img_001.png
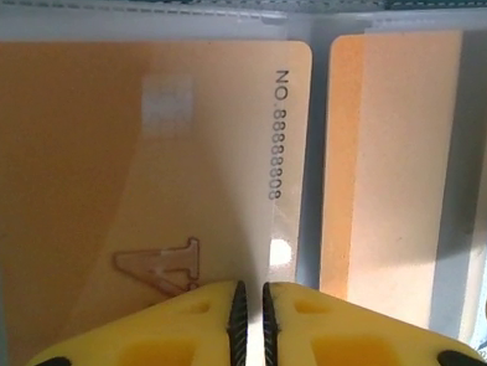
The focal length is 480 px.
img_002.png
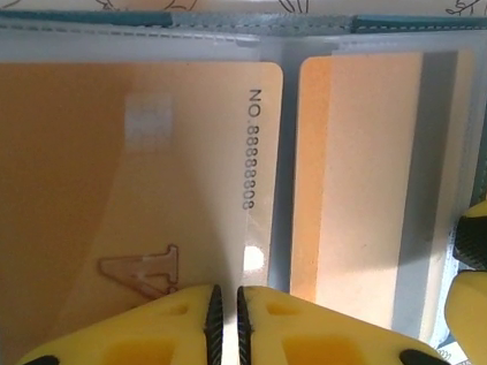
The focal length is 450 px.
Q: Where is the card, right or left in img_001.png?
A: left
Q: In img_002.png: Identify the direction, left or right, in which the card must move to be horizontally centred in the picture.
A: right
